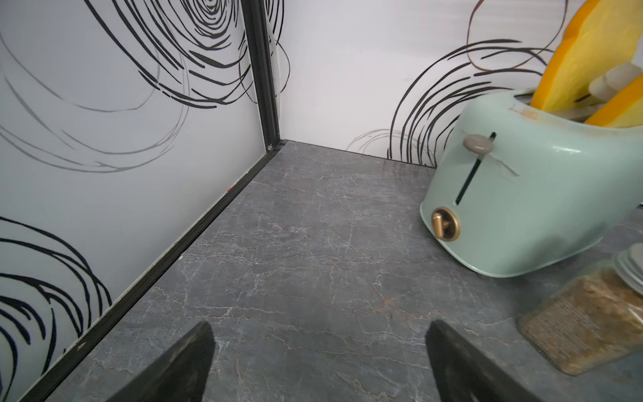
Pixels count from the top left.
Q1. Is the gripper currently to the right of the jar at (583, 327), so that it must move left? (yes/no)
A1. no

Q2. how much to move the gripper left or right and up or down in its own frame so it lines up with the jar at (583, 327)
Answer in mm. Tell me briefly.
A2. Go 208 mm to the right and 73 mm down.

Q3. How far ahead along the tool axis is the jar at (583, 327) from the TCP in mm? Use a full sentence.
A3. Projected onto the approach axis, the distance from the fingertips to the jar at (583, 327) comes to 53 mm.

